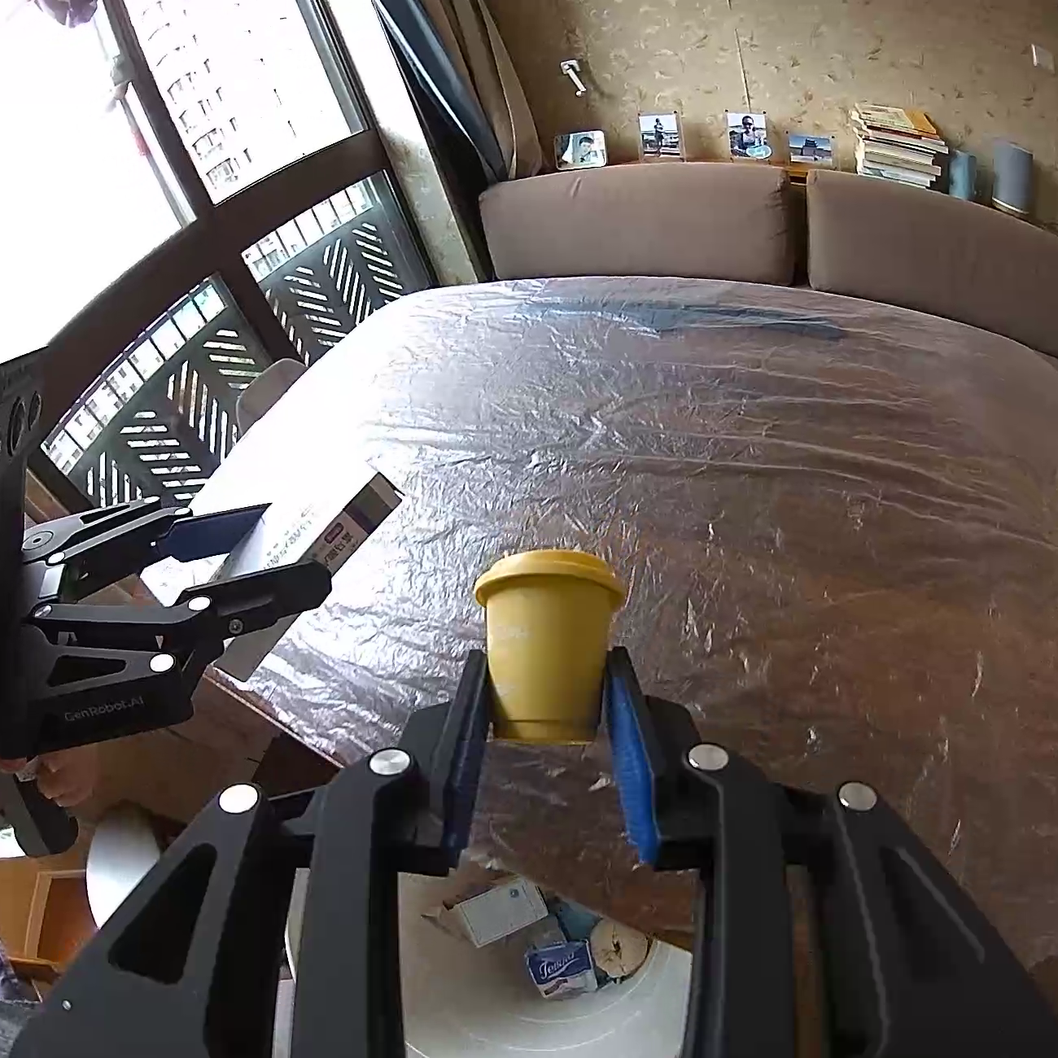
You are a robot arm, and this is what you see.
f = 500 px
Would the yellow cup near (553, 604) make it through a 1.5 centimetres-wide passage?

no

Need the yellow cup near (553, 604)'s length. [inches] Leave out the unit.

1.7

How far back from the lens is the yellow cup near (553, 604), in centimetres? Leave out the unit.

11.0

